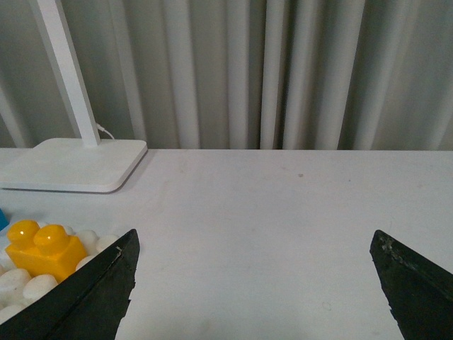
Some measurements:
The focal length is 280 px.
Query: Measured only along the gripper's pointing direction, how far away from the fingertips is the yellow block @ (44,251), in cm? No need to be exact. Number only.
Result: 11
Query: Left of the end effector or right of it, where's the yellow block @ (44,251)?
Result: left
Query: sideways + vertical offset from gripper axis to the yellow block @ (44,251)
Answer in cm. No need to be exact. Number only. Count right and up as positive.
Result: [-17, -12]
